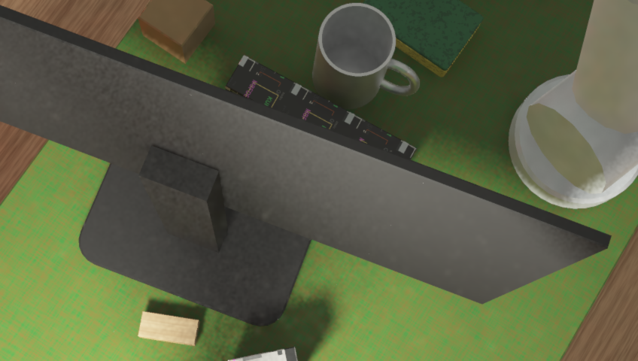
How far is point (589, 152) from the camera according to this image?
0.93m

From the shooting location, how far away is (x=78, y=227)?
1.05m

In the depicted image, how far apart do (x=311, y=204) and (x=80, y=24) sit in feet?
3.81

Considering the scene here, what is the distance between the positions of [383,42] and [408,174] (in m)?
0.46

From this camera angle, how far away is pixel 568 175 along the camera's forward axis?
1003 mm

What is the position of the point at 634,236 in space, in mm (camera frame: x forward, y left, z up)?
(1805, -551, -98)

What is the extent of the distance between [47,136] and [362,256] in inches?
11.82

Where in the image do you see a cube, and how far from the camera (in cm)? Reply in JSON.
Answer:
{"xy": [177, 25], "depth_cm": 104.2}

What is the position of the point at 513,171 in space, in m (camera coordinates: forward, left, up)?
(1.088, -0.205, 0.009)

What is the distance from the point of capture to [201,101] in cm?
61.6

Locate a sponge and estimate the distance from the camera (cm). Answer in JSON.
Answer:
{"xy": [430, 29], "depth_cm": 108.6}

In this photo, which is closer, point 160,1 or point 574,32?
point 160,1

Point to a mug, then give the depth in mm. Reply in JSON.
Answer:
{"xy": [357, 51], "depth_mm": 1101}

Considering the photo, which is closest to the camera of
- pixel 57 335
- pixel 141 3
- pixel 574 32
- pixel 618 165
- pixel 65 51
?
pixel 65 51

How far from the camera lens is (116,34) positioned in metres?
1.83

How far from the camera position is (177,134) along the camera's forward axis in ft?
2.37

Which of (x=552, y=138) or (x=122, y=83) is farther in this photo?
(x=552, y=138)

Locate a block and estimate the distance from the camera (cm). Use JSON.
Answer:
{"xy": [168, 329], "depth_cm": 101.0}

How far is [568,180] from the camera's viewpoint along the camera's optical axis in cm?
101.0

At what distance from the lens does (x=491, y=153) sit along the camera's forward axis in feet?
3.58

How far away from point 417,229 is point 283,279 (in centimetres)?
33.3
